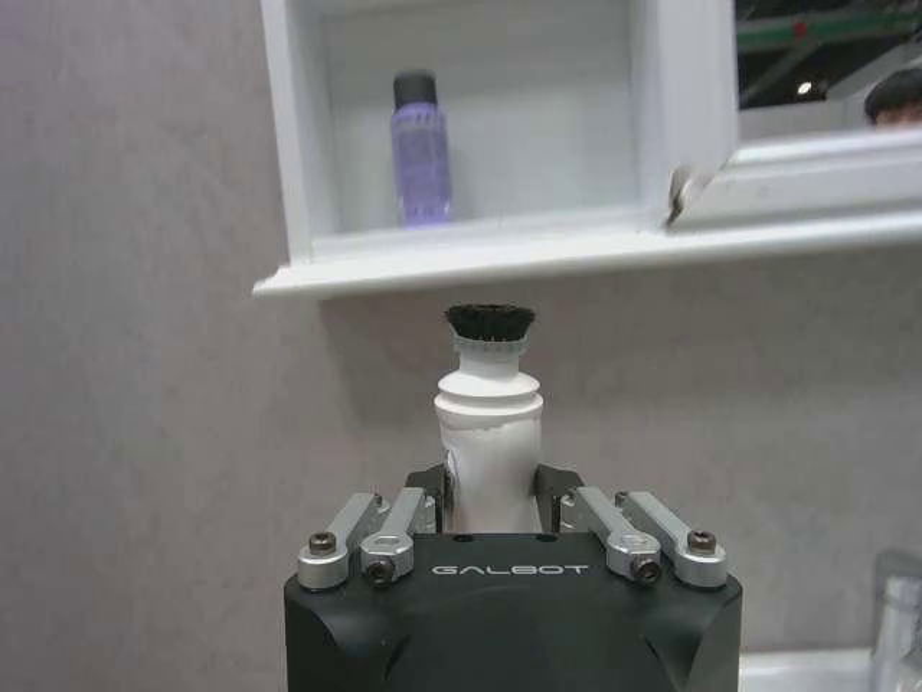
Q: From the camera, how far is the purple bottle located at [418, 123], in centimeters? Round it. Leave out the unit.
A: 43
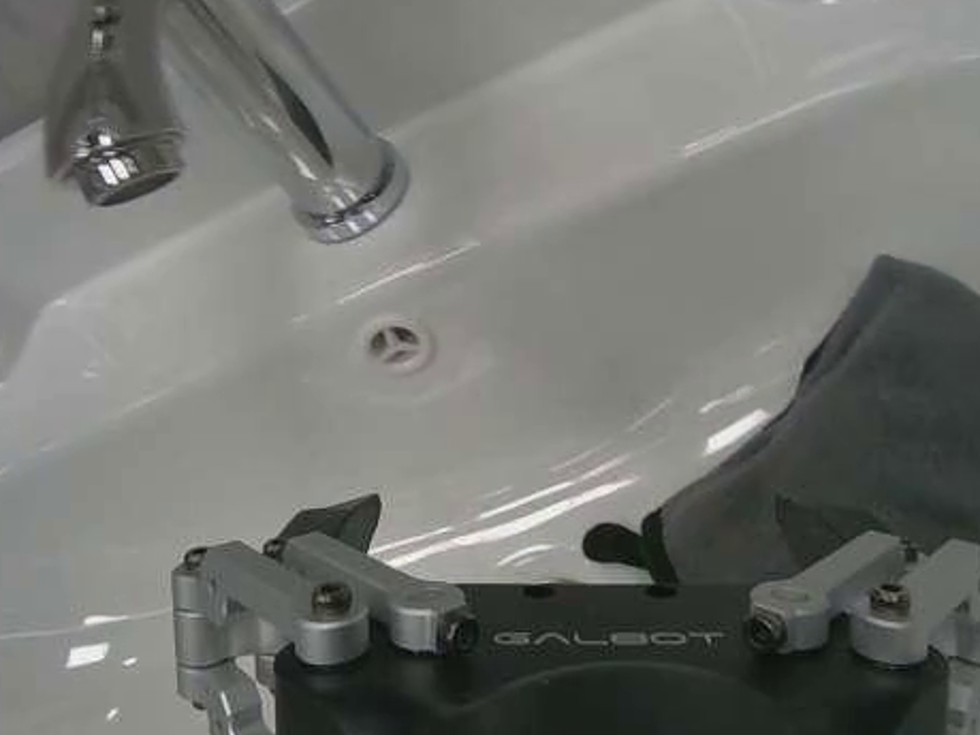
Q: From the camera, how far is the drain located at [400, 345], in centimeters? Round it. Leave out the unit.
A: 33
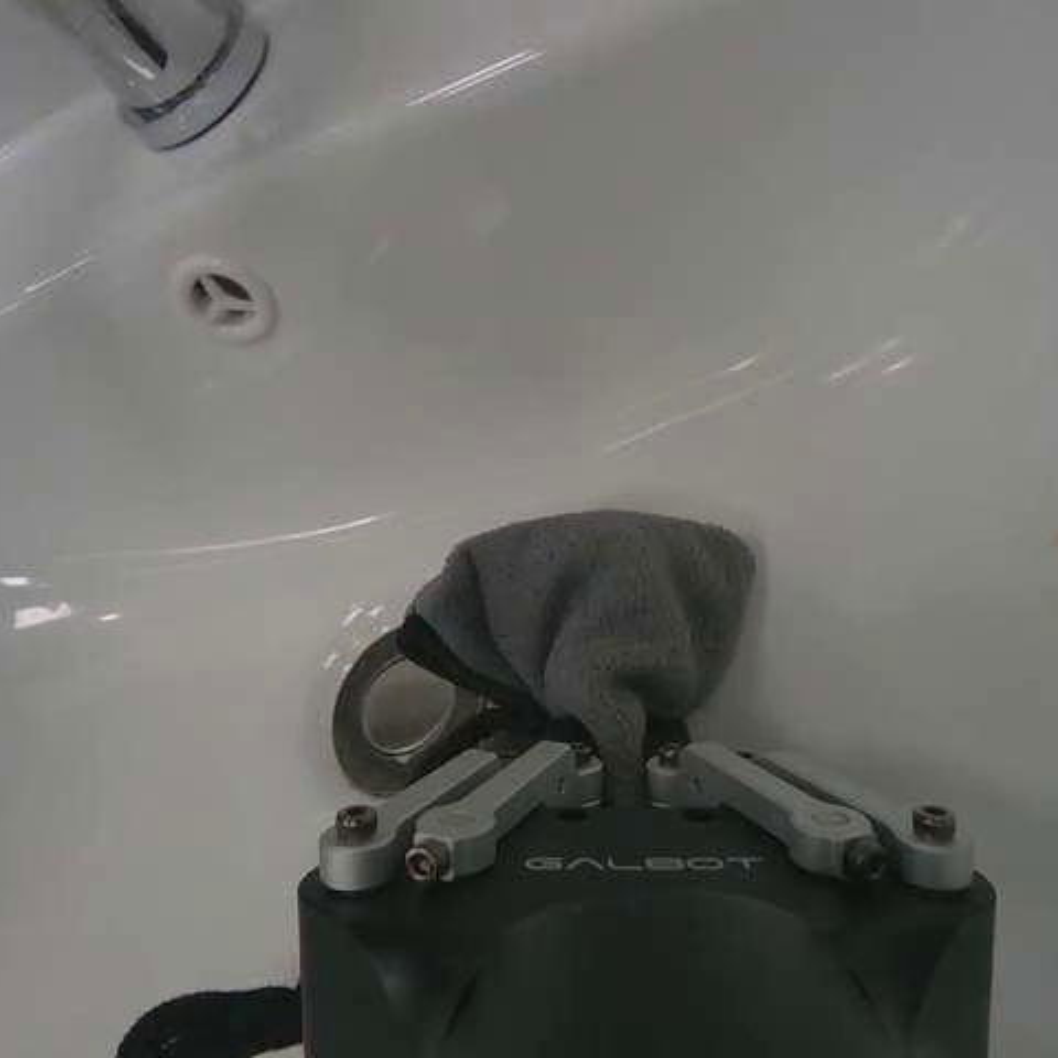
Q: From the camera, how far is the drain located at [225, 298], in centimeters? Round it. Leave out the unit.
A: 25
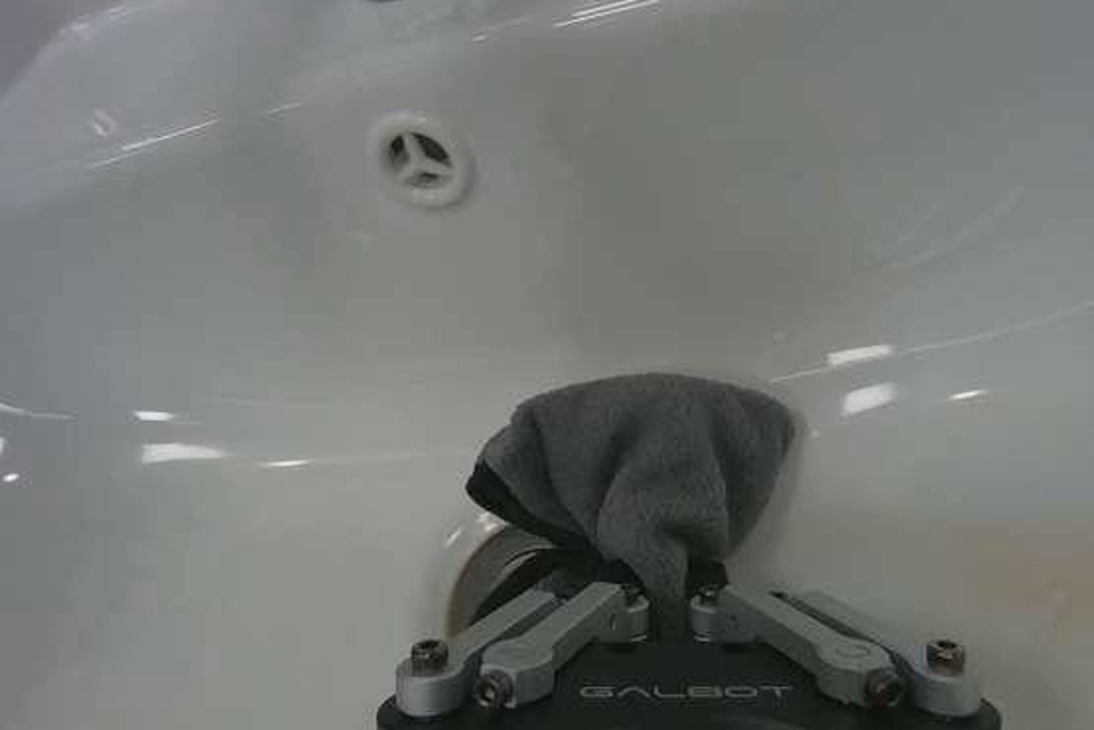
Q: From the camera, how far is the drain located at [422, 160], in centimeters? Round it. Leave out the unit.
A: 22
